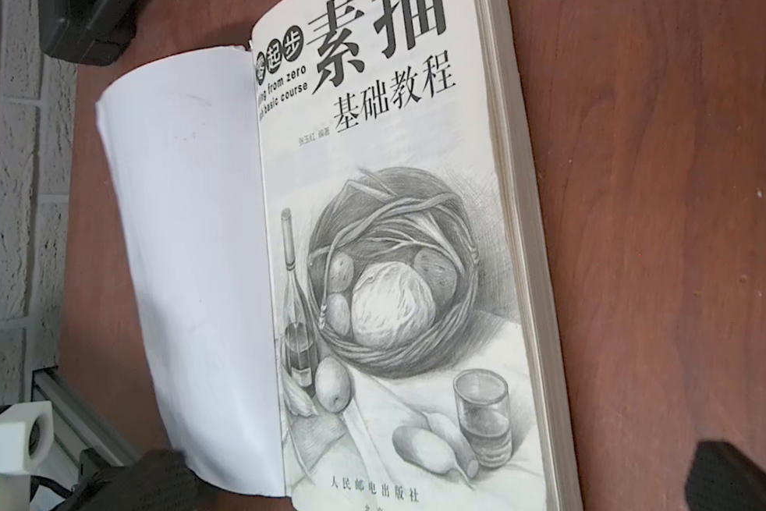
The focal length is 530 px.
[request] Is the open book seen at 391,220 less than 7cm away from the gripper tips or not? Answer yes or no.
[reply] no
